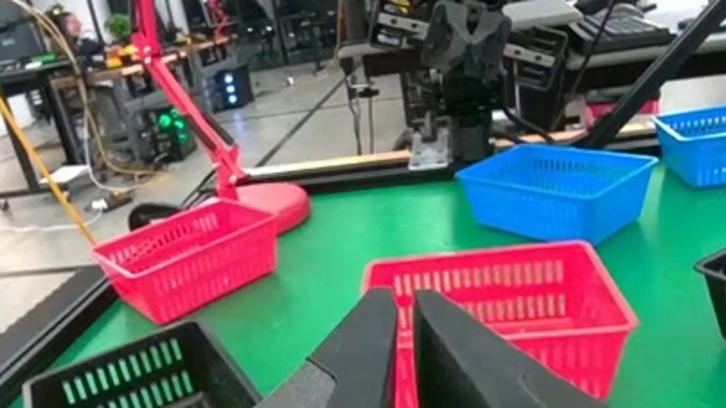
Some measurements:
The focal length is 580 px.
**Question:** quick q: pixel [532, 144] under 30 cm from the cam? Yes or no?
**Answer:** No

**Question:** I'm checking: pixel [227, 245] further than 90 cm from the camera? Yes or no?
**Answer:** No

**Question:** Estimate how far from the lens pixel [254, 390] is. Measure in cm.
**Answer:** Looks like 31.9 cm.

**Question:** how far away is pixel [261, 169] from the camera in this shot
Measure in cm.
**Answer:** Estimated at 90.1 cm.

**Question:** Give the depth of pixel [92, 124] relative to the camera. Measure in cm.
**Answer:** Looks like 450.5 cm.

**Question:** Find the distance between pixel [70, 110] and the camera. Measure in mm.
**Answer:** Somewhere near 4641 mm.

